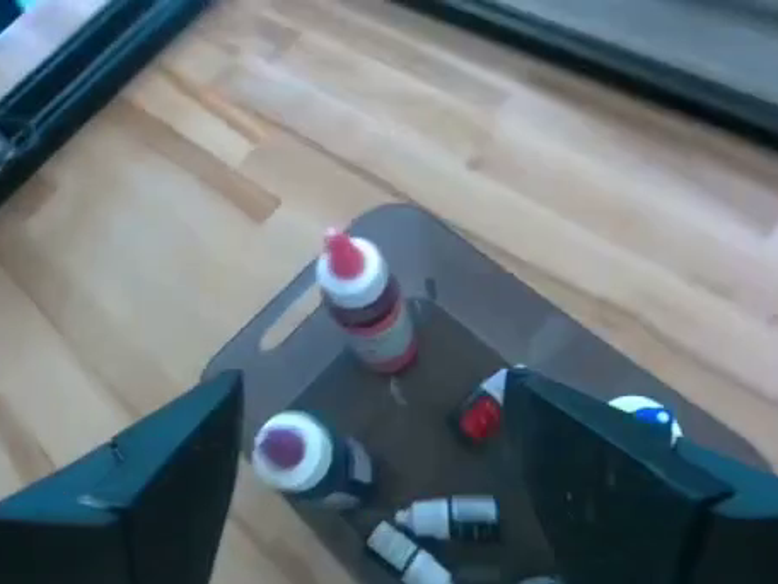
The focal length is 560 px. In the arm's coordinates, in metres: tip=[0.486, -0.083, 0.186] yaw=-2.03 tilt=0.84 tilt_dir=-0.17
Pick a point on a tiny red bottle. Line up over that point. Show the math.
Tiny red bottle: pixel (483, 415)
Where the gripper would land: (474, 498)
Error right in the picture ≈ 0.008 m
Error up in the picture ≈ 0.041 m
Picture right, in the arm's axes = (cos(yaw), sin(yaw)) = (cos(-2.03), sin(-2.03)) = (-0.443, -0.896)
Picture up, in the arm's axes = (-sin(yaw), cos(yaw)) = (0.896, -0.443)
Move = error right * picture right + error up * picture up = 0.008 * (-0.443, -0.896) + 0.041 * (0.896, -0.443) = (0.033, -0.025) m
Goal = tip + move = (0.486, -0.083) + (0.033, -0.025) = (0.519, -0.108) m
Distance to move = sqrt(0.033^2 + (-0.025)^2) = 0.041 m
Lined up before the move (within 0.02 m)? 0.041 >= 0.02, so no
